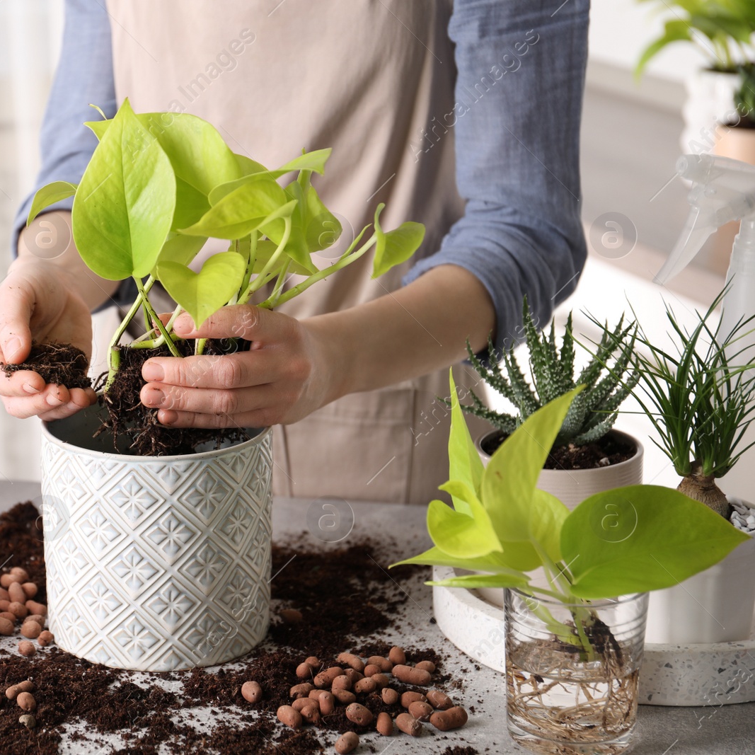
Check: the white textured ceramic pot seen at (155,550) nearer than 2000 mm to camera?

Yes

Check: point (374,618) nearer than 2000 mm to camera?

Yes

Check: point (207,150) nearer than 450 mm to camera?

No

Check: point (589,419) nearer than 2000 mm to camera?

Yes

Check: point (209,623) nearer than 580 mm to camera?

No

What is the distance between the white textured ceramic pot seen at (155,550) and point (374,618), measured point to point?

7.6 in

